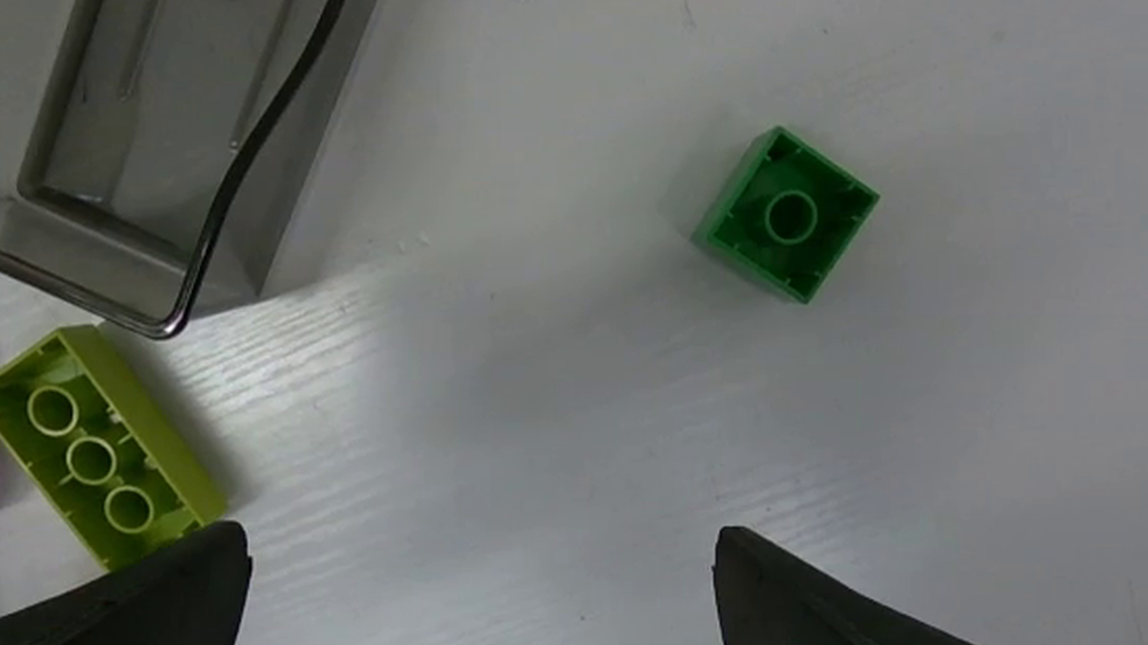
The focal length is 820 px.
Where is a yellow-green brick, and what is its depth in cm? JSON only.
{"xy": [96, 448], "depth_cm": 22.0}
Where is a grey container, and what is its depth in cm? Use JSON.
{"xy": [136, 92], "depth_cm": 21.4}
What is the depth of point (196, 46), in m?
0.21
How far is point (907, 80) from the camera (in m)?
0.21
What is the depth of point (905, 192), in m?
0.22
